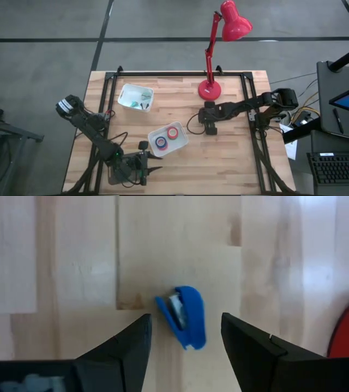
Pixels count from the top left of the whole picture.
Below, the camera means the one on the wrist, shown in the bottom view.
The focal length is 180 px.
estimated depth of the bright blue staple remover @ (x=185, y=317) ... 0.109 meters.
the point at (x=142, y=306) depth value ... 0.113 meters.
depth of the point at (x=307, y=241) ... 0.142 meters.
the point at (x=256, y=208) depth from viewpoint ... 0.130 meters.
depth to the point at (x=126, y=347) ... 0.066 meters.
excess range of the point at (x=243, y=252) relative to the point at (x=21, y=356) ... 0.031 meters.
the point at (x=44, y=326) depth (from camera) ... 0.100 meters.
